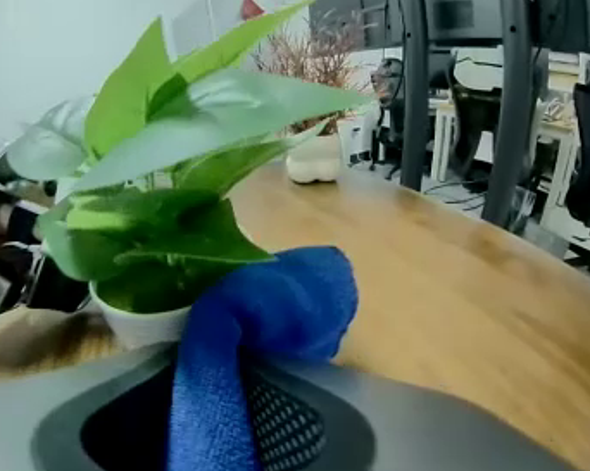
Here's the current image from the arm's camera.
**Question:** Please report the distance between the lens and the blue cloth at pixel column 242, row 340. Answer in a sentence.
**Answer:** The blue cloth at pixel column 242, row 340 sits 4.0 in from the camera.

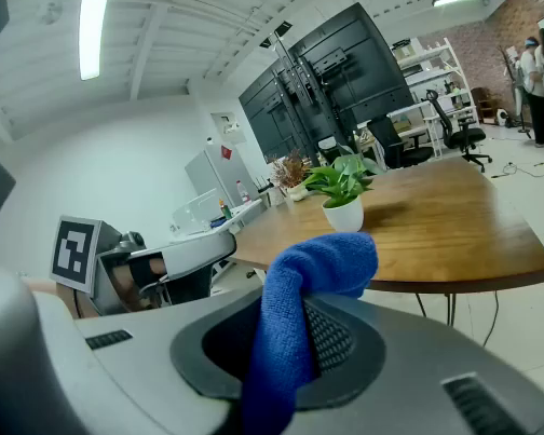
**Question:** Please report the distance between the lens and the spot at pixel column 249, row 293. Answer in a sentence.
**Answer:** The spot at pixel column 249, row 293 sits 3.7 in from the camera.

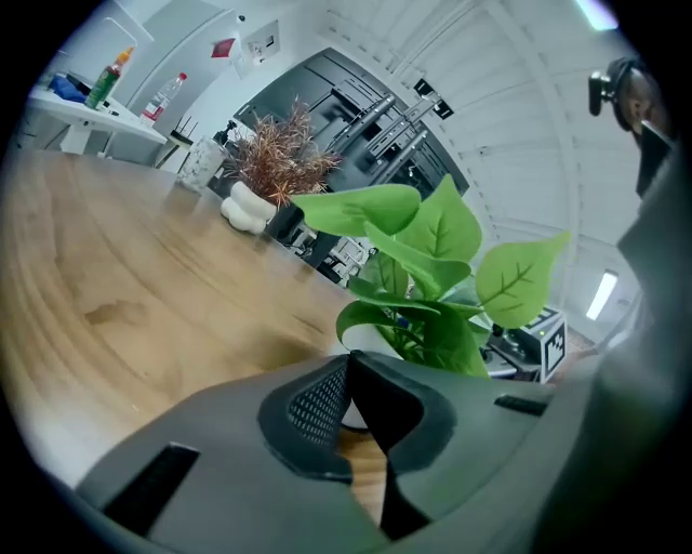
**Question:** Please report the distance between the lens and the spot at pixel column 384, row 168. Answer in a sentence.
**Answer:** The spot at pixel column 384, row 168 sits 23.2 in from the camera.

